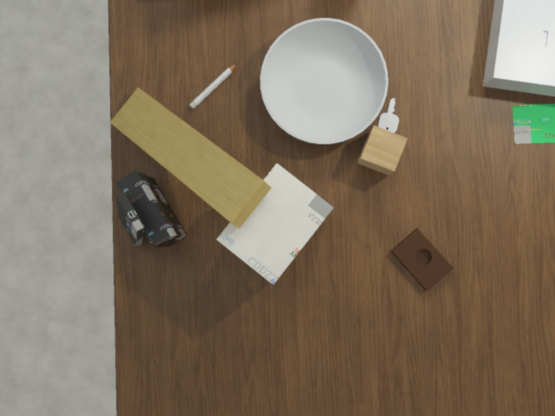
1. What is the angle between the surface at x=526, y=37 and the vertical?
90 degrees
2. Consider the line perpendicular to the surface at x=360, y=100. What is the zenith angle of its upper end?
30 degrees
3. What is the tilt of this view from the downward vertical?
4 degrees
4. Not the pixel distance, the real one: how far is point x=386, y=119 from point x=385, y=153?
7.1 centimetres
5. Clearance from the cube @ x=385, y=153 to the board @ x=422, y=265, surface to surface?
8.2 centimetres
